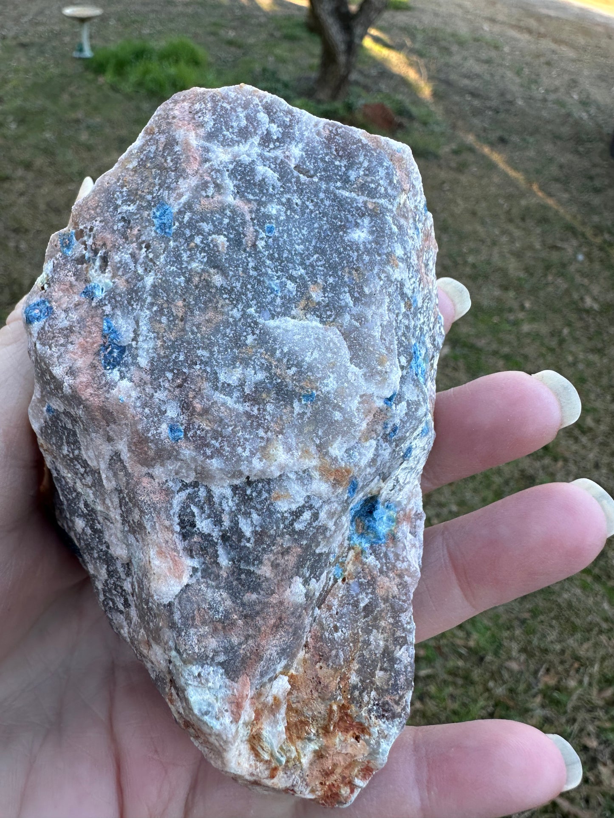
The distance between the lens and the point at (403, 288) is 0.16 m.
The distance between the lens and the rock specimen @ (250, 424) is 0.16 m.
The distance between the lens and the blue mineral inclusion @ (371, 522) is 0.17 m.
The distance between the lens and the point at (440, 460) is 0.19 m.
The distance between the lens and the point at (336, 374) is 0.16 m.
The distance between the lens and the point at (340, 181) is 0.16 m.
